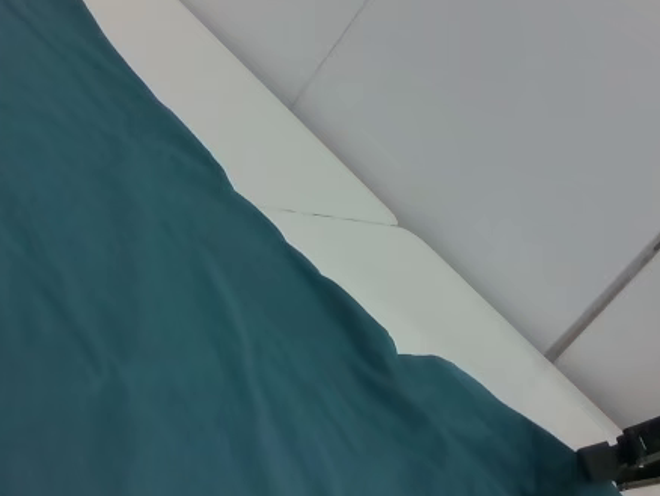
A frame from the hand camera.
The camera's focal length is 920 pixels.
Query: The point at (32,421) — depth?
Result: 13.1 in.
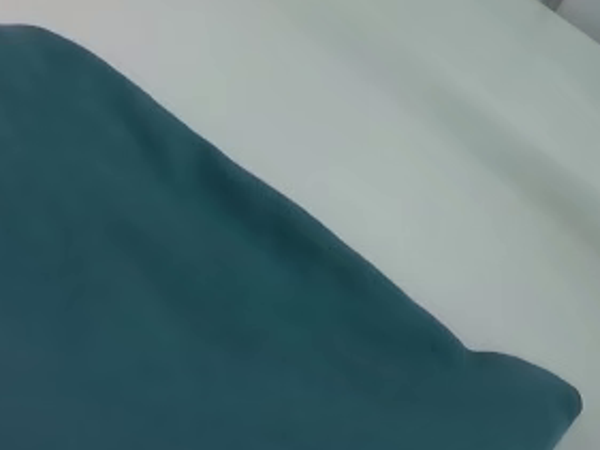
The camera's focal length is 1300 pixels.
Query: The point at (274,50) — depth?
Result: 21.9 in.
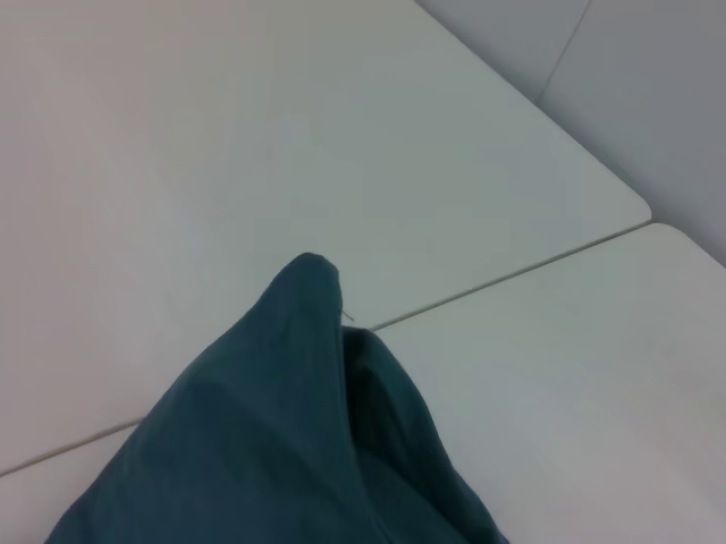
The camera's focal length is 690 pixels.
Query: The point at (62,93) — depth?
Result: 22.4 in.
